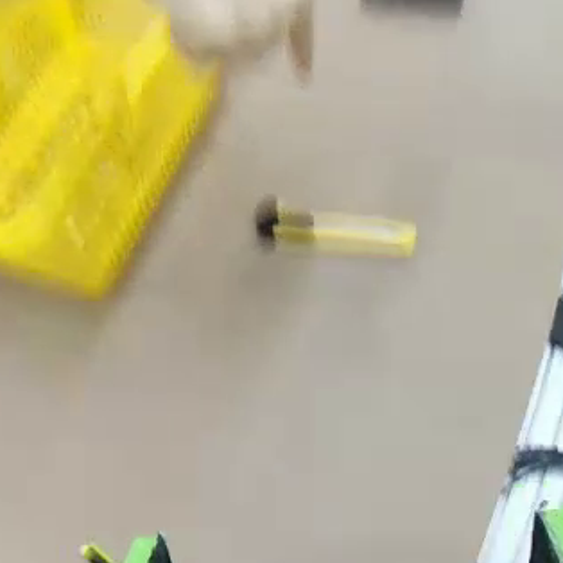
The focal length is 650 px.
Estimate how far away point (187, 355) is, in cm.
54.8
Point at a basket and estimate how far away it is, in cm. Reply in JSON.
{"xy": [11, 122], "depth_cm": 61.6}
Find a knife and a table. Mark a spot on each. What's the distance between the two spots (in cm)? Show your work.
Knife: pixel (341, 230), depth ≈ 57.3 cm
Table: pixel (458, 312), depth ≈ 55.1 cm
Offset across the image ≈ 12.4 cm
Depth offset = 57.3 − 55.1 = 2.2 cm
Distance = √(offset across the image² + depth offset²) = √(12.4² + 2.2²) = 12.6 cm
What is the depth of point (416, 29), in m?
0.67
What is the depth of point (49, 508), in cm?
51.0
